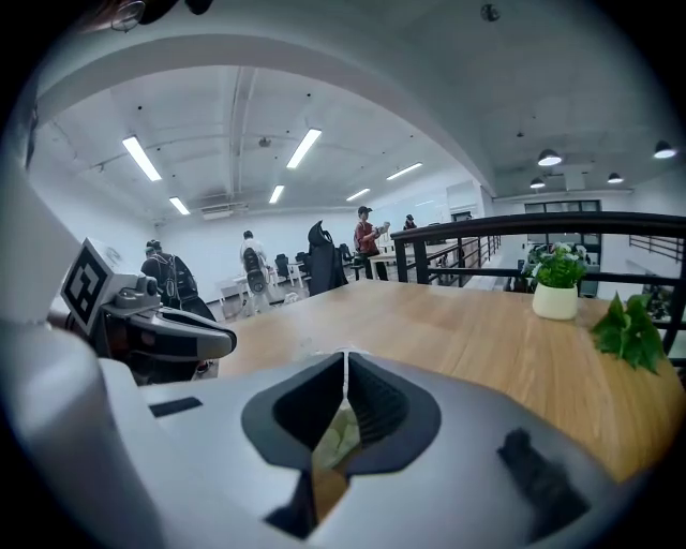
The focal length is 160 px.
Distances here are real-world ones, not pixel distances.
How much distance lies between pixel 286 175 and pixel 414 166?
12.249ft

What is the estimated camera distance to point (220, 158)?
8.354 ft

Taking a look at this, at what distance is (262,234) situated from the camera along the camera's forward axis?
16.422ft

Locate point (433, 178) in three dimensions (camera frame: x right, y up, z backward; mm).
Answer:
(2676, 2956, -4279)

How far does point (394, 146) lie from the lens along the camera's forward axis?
3.79 metres

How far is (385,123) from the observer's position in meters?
2.85

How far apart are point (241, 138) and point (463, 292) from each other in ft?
12.95

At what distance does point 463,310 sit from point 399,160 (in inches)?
224.53

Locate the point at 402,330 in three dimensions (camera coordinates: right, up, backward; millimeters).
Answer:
(139, -145, -385)

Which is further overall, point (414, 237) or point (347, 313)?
point (414, 237)

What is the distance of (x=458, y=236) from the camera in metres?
0.68

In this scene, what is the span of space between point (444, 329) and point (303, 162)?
5.01 meters

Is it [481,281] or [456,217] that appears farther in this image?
[456,217]

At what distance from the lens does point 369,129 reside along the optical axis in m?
3.00

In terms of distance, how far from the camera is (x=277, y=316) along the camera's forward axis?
0.62 meters

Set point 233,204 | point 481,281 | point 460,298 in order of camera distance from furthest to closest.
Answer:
point 233,204
point 481,281
point 460,298

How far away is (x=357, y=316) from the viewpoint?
514mm
